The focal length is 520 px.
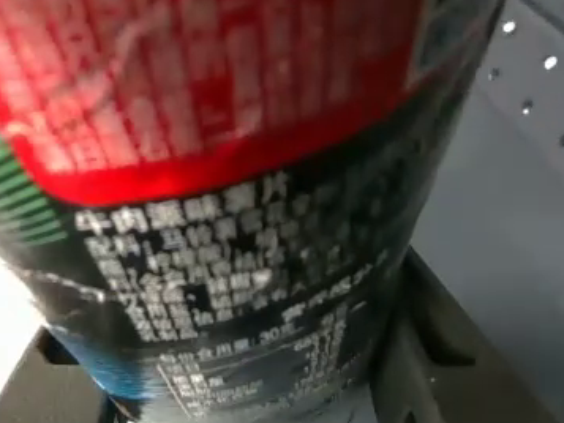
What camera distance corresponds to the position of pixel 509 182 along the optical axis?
26.3cm

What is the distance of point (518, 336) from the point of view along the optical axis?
229 millimetres

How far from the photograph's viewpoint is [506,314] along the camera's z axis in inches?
9.26

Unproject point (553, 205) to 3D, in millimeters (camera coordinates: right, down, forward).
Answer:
(122, -2, 255)

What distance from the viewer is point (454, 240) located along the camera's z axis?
25.6cm

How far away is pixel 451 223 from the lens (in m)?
0.261

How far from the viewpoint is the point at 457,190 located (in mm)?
269

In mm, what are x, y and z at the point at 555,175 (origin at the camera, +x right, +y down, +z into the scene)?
(123, -16, 255)

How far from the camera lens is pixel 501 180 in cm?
26.4

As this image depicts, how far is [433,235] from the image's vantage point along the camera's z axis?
258mm

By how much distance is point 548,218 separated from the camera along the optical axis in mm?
253

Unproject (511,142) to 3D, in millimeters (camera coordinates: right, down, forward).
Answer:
(108, -33, 265)
